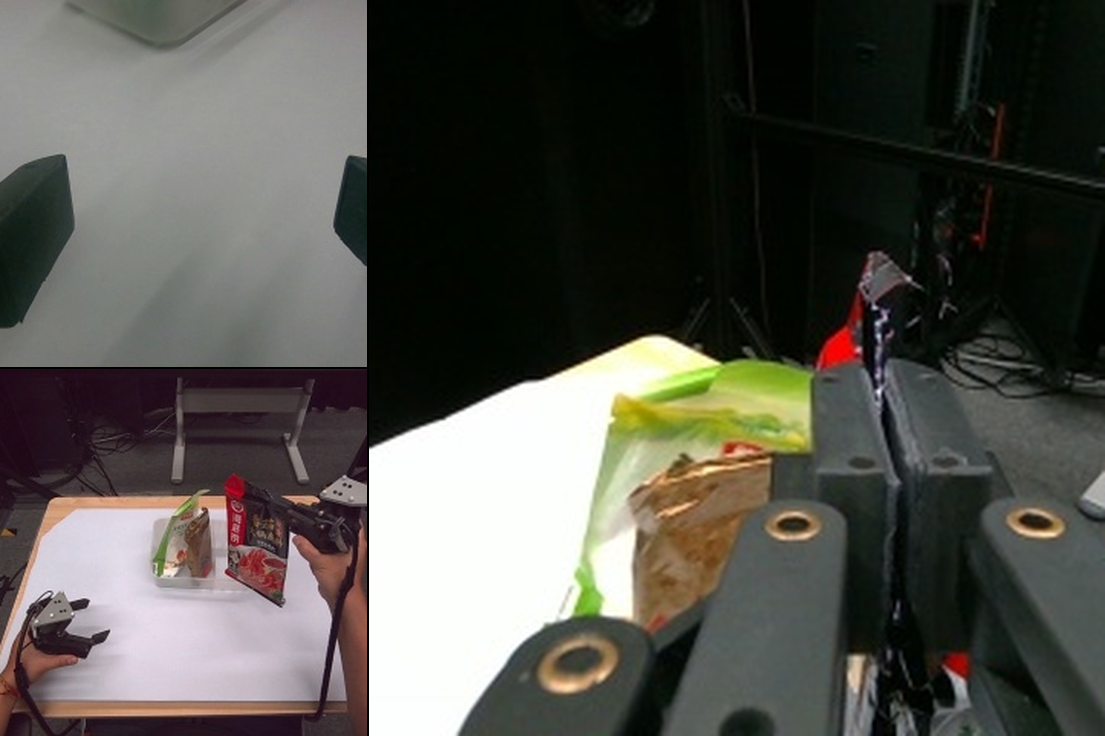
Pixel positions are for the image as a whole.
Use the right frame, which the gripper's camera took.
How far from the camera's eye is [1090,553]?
6.1 cm

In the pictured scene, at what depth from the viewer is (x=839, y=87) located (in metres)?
1.538

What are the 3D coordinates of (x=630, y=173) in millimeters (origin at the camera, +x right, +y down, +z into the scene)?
(-233, -442, 1549)

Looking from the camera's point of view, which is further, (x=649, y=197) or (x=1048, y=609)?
(x=649, y=197)

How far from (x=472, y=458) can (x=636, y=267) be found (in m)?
1.154

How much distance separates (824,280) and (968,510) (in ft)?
5.663

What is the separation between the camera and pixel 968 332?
207.2cm

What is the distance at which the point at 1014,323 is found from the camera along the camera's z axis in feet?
6.389

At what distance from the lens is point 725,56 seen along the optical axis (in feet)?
4.512

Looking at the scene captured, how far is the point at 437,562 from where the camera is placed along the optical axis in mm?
464

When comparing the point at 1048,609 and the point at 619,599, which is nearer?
the point at 1048,609

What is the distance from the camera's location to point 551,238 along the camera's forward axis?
1461 millimetres

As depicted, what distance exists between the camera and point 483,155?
128.4 cm

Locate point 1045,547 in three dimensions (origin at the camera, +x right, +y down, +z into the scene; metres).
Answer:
(0.030, 0.018, 0.062)

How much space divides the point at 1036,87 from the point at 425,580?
1858 mm

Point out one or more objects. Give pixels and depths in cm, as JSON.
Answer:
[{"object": "green packet", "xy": [698, 418], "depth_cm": 29.9}]

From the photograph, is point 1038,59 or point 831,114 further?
point 1038,59
